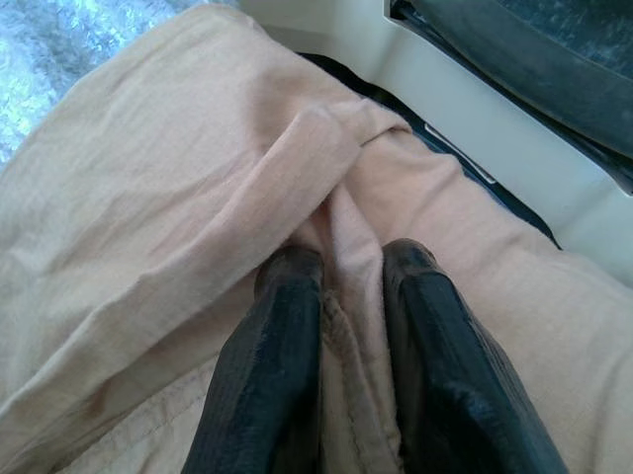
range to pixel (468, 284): 105mm
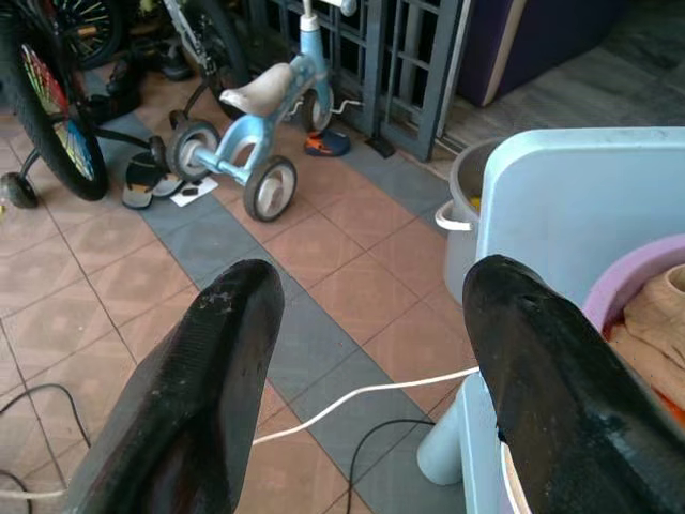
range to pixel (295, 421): 869mm
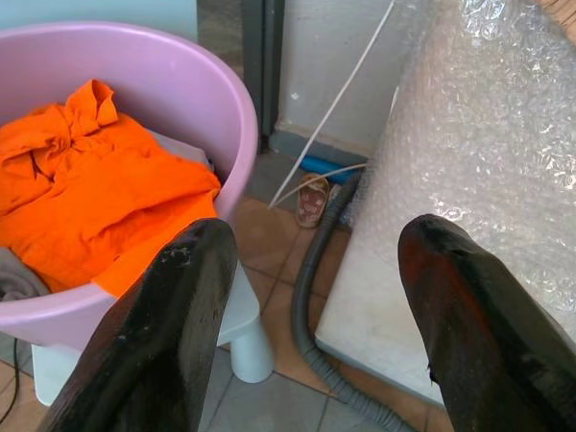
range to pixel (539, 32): 200mm
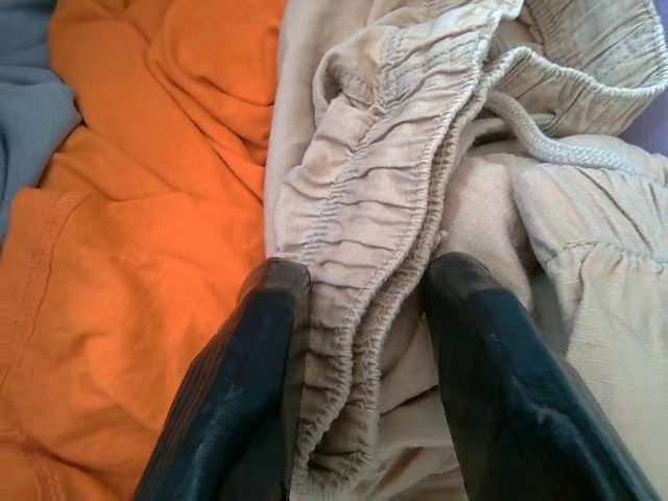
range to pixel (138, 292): 111mm
